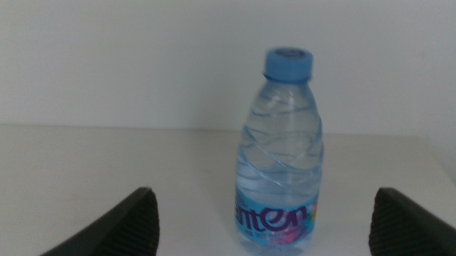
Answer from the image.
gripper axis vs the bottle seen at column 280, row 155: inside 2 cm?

No.

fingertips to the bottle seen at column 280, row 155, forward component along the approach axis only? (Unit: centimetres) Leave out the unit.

12.2

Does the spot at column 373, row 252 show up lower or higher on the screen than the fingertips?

Lower.

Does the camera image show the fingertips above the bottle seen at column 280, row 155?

No.

